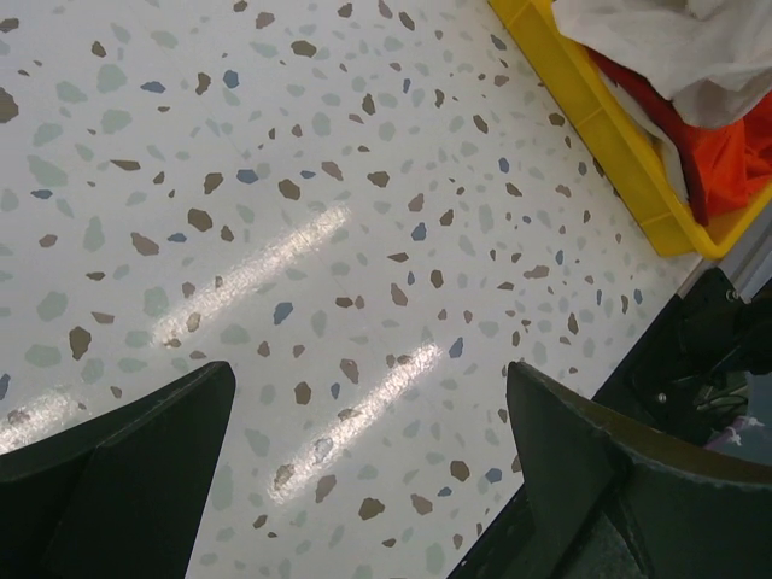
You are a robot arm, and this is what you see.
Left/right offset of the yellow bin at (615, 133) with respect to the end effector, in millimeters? 228 to the right
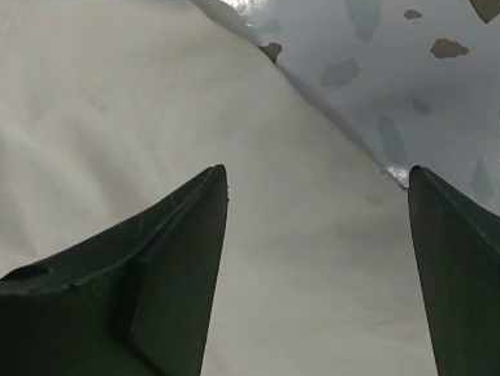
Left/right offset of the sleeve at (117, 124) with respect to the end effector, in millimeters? 78 to the left
